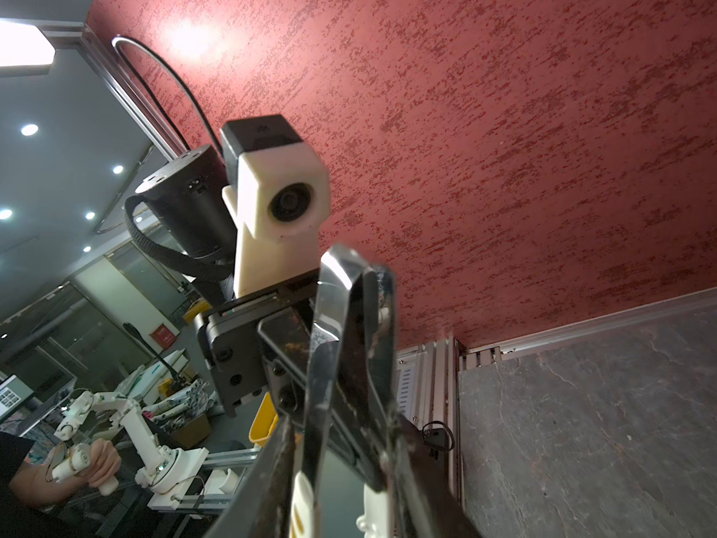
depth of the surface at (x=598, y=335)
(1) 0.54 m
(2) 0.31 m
1
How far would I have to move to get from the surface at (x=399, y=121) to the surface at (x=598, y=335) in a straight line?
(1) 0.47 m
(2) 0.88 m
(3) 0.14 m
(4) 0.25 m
1
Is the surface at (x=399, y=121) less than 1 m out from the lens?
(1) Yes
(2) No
1
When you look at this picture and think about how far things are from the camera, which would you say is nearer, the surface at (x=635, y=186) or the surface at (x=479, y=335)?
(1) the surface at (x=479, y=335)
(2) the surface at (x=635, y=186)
2
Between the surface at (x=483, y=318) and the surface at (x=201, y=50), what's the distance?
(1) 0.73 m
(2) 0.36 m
1
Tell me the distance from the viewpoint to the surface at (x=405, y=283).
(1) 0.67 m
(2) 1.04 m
1
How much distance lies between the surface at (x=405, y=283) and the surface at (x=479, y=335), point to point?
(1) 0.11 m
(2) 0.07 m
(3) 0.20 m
3
